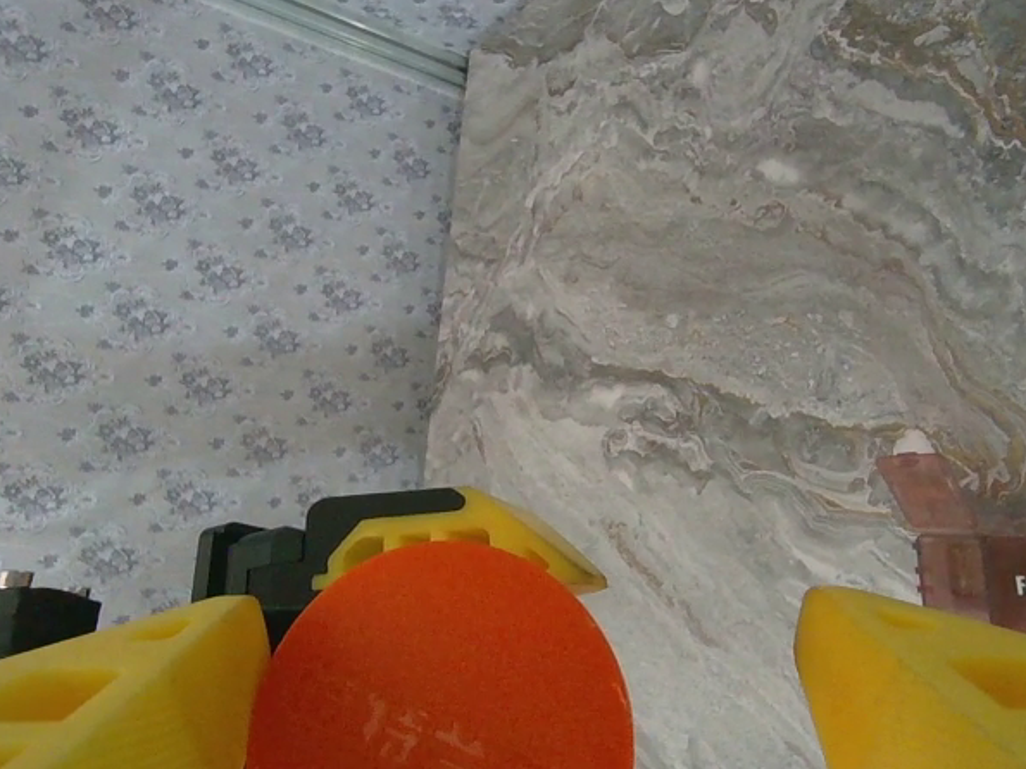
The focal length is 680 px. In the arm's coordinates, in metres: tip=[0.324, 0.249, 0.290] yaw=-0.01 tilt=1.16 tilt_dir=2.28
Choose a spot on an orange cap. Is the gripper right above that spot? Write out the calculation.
Orange cap: at (440, 671)
Spot straight below the gripper: (532, 624)
Offset right in the image ≈ -0.005 m
Offset up in the image ≈ -0.006 m
Image right, in the arm's axes = (cos(yaw), sin(yaw)) = (cos(-0.01), sin(-0.01)) = (1.000, -0.010)
Image up, in the arm's axes = (-sin(yaw), cos(yaw)) = (0.010, 1.000)
Move = offset right × image right + offset up × image up = -0.005 × (1.000, -0.010) + (-0.006) × (0.010, 1.000) = (-0.005, -0.006) m
Goal = tip + move = (0.324, 0.249) + (-0.005, -0.006) = (0.319, 0.243) m
Length of the move = √((-0.005)² + (-0.006)²) = 0.008 m
Lined up (within 0.02 m)? 0.008 < 0.02, so yes
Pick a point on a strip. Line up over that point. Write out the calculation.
Strip: at (988, 559)
Spot straight below the gripper: (532, 624)
Offset right in the image ≈ -0.048 m (measured parallel to the ground, though from here the point appears right of the landing spot)
Offset up in the image ≈ 0.014 m
Image right, in the arm's axes = (cos(yaw), sin(yaw)) = (cos(-0.01), sin(-0.01)) = (1.000, -0.010)
Image up, in the arm's axes = (-sin(yaw), cos(yaw)) = (0.010, 1.000)
Move = offset right × image right + offset up × image up = -0.048 × (1.000, -0.010) + 0.014 × (0.010, 1.000) = (-0.048, 0.014) m
Goal = tip + move = (0.324, 0.249) + (-0.048, 0.014) = (0.276, 0.263) m
Length of the move = √((-0.048)² + 0.014²) = 0.050 m
Lined up before the move (within 0.02 m)? 0.050 ≥ 0.02, so no
